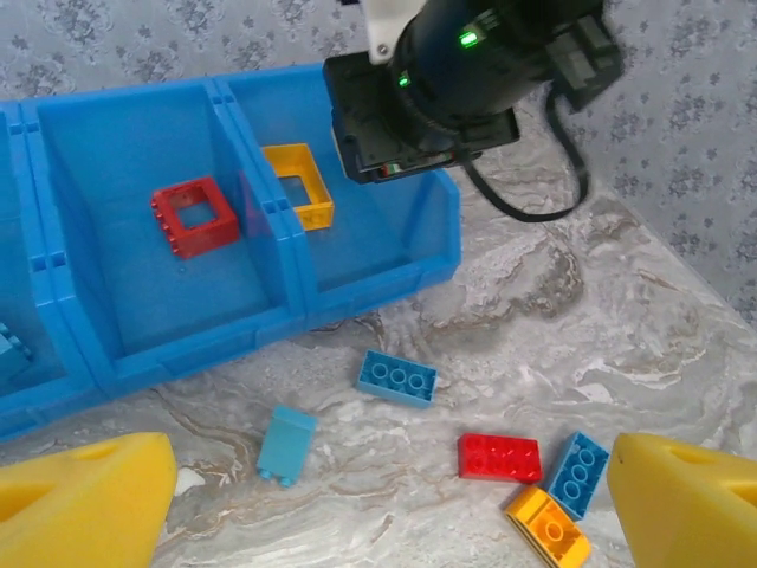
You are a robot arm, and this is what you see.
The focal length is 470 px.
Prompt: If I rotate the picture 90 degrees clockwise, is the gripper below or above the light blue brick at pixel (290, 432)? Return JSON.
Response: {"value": "below"}

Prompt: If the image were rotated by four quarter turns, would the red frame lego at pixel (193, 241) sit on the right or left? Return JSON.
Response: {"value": "left"}

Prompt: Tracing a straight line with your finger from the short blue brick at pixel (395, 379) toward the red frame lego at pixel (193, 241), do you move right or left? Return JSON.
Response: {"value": "left"}

